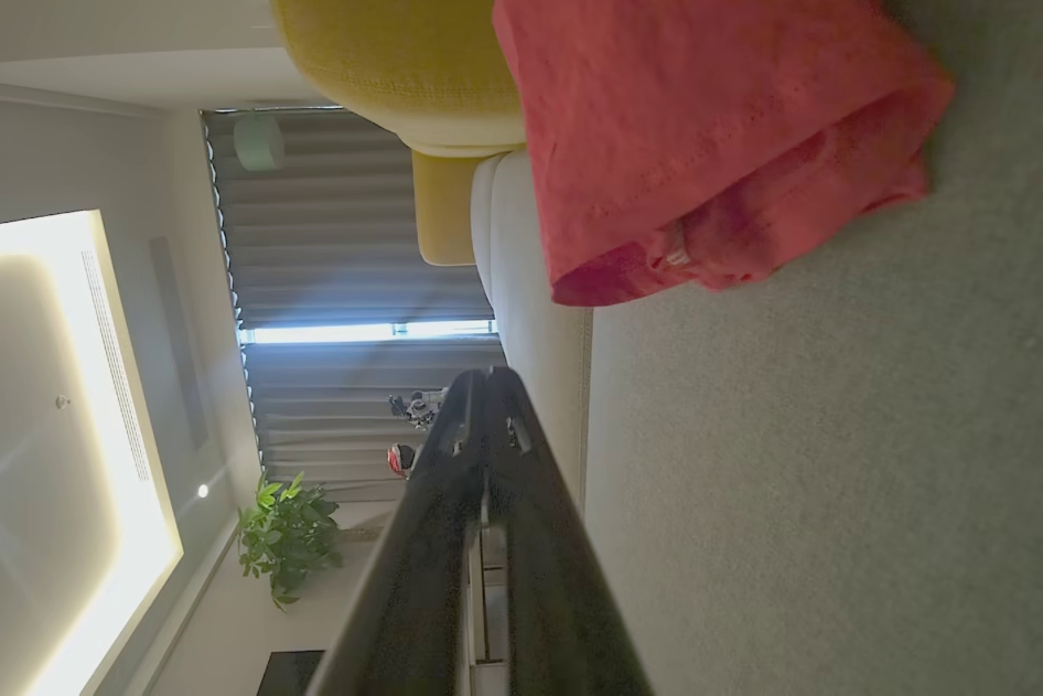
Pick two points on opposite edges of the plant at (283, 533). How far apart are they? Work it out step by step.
Real size ≈ 65.2 cm
Edge pixels: (243, 566), (326, 499)
Apparent size = √((326 - 243)² + (566 - 499)²) = 107 px
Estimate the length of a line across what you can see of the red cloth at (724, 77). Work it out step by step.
Real size ≈ 11.7 cm
Edge pixels: (524, 106), (921, 50)
Apparent size = √((921 - 524)² + (106 - 50)²) = 401 px
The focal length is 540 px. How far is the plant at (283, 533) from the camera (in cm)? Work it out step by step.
Depth = focal length · real size / apparent size = 540 · 65.2 / 107 = 329.0 cm
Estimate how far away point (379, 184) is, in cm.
375.4
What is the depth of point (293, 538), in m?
3.532
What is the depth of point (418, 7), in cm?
50.3
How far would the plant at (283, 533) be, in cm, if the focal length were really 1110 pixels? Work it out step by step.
Depth = focal length · real size / apparent size = 1110 · 65.2 / 107 = 676.4 cm
